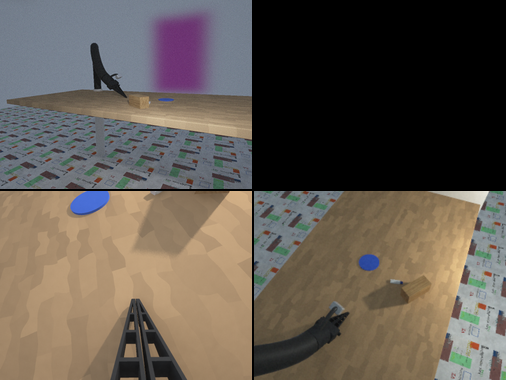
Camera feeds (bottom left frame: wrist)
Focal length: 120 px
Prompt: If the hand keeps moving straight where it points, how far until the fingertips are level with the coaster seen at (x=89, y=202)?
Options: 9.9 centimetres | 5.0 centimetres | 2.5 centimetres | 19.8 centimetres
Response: 19.8 centimetres

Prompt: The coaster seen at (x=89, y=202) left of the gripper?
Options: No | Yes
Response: Yes

